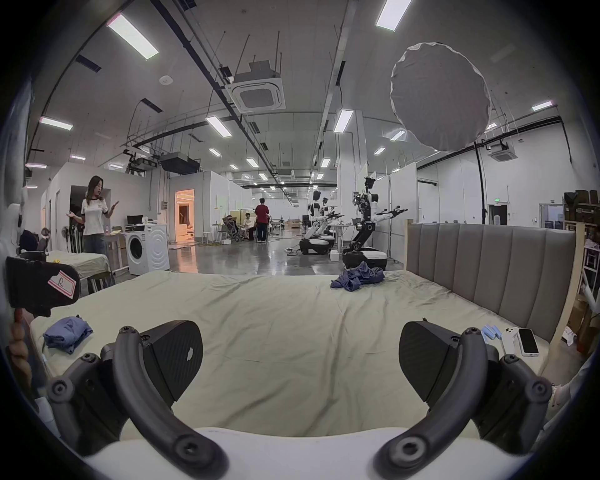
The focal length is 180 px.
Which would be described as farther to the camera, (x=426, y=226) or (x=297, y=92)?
(x=297, y=92)

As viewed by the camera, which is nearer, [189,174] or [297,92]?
[297,92]

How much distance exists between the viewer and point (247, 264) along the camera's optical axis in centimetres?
360.7

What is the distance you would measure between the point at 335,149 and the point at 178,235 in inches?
323.12

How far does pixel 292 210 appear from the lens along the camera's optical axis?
823.2 cm

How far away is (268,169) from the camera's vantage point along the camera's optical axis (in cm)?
817.2

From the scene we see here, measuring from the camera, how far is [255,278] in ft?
3.537

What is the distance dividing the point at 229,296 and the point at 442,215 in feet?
33.959

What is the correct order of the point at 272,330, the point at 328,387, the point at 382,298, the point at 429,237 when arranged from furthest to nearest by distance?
the point at 429,237
the point at 382,298
the point at 272,330
the point at 328,387

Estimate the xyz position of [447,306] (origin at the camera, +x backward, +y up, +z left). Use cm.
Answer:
(-55.5, -28.1, -62.9)

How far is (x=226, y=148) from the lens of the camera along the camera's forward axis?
24.416 ft

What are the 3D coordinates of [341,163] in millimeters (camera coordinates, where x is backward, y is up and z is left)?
(-6388, 2979, -1627)

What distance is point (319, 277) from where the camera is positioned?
43.96 inches

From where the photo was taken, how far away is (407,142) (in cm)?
715.5

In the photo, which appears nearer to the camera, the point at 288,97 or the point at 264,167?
the point at 288,97

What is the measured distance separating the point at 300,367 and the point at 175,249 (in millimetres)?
6464

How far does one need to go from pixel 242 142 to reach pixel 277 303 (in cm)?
834.2

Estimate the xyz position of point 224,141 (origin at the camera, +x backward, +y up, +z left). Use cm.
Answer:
(-691.9, 455.7, 348.5)

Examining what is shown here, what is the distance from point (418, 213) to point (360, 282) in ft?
7.321

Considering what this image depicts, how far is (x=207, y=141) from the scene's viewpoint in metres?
6.881

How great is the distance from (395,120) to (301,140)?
4.527m

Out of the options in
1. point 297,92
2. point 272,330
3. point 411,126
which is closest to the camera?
point 272,330

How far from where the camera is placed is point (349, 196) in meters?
6.394
